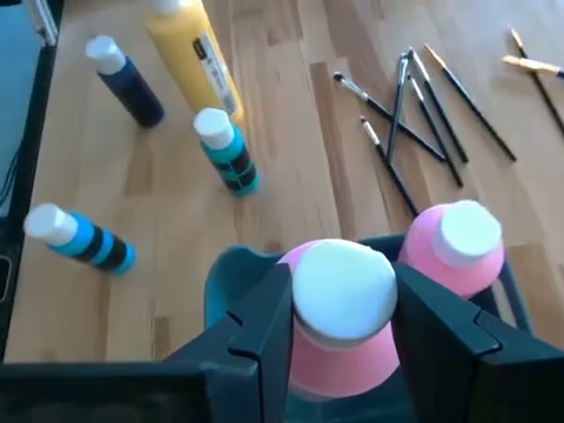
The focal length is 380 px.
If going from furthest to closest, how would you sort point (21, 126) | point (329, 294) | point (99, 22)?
point (99, 22)
point (21, 126)
point (329, 294)

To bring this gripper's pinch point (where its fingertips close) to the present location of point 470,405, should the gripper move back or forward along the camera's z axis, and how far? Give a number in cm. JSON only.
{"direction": "back", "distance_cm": 4.9}

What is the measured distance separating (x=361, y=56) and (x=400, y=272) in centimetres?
38.8

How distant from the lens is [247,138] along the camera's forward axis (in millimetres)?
409

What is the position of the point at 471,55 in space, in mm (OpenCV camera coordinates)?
(210, -172, 404)

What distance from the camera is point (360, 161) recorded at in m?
0.375

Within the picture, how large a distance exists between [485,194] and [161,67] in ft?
1.285

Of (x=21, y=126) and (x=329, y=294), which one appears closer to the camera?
(x=329, y=294)

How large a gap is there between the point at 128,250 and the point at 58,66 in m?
0.293

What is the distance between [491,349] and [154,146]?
41.4 centimetres

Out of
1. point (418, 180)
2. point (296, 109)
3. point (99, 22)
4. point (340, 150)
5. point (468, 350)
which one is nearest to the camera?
point (468, 350)

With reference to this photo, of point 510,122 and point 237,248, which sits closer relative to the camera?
point 237,248

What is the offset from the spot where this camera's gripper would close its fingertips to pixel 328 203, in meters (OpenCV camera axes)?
(0.026, -0.026, 0.255)

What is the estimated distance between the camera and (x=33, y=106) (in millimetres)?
477

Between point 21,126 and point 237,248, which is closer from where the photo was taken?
point 237,248

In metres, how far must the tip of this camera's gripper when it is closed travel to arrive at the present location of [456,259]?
0.088

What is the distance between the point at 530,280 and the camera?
0.999 feet

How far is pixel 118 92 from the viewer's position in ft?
1.259

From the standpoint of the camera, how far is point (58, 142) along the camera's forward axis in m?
0.448

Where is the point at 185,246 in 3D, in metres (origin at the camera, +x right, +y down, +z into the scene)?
(-0.091, 0.033, 0.371)

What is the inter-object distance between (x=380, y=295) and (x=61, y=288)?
14.50 inches

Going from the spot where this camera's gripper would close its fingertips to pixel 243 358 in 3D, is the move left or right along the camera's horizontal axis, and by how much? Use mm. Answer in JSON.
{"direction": "left", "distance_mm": 24}

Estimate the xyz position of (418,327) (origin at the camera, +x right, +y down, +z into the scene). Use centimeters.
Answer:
(2.9, 2.4, 7.8)

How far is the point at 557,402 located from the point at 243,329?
46mm

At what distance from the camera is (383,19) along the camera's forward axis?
1.460 ft

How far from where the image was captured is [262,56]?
0.451 m

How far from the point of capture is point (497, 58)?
39.7cm
